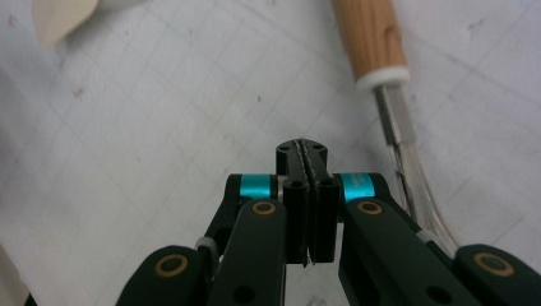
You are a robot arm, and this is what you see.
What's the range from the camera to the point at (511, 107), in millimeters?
Looks like 94 mm.
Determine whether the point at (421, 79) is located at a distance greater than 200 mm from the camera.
no
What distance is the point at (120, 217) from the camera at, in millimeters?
Somewhere near 165 mm.
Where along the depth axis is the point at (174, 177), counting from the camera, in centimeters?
14.9 cm, roughly.
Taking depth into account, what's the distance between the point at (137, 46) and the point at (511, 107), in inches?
Looks like 7.0 in.
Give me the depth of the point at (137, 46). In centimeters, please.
That's 15.9 cm.
